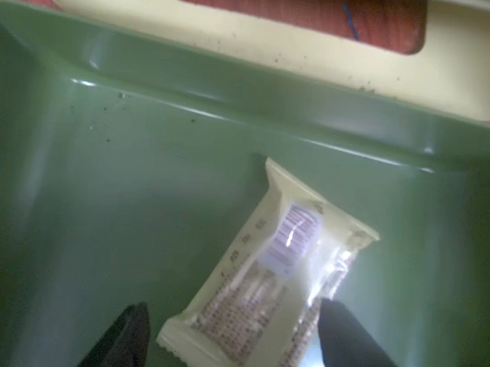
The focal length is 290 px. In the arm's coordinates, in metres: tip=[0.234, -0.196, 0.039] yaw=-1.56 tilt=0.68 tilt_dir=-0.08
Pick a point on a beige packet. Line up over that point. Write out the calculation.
Beige packet: pixel (241, 333)
Going straight down, the gripper lands at: (233, 287)
Offset right in the picture ≈ 0.004 m
Offset up in the picture ≈ -0.017 m
Picture right, in the arm's axes = (cos(yaw), sin(yaw)) = (cos(-1.56), sin(-1.56)) = (0.011, -1.000)
Picture up, in the arm's axes = (-sin(yaw), cos(yaw)) = (1.000, 0.011)
Move = offset right · picture right + offset up · picture up = 0.004 · (0.011, -1.000) + (-0.017) · (1.000, 0.011) = (-0.017, -0.004) m
Goal = tip + move = (0.234, -0.196) + (-0.017, -0.004) = (0.217, -0.200) m
Distance to move = √((-0.017)² + (-0.004)²) = 0.017 m
Lined up before the move (within 0.02 m)? 0.017 < 0.02, so yes
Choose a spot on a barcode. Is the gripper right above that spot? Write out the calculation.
Barcode: pixel (299, 226)
Going straight down, the gripper lands at: (233, 287)
Offset right in the picture ≈ 0.027 m
Offset up in the picture ≈ 0.022 m
Picture right, in the arm's axes = (cos(yaw), sin(yaw)) = (cos(-1.56), sin(-1.56)) = (0.011, -1.000)
Picture up, in the arm's axes = (-sin(yaw), cos(yaw)) = (1.000, 0.011)
Move = offset right · picture right + offset up · picture up = 0.027 · (0.011, -1.000) + 0.022 · (1.000, 0.011) = (0.022, -0.027) m
Goal = tip + move = (0.234, -0.196) + (0.022, -0.027) = (0.256, -0.223) m
Distance to move = √(0.022² + (-0.027)²) = 0.035 m
Lined up (within 0.02 m)? 0.035 ≥ 0.02, so no
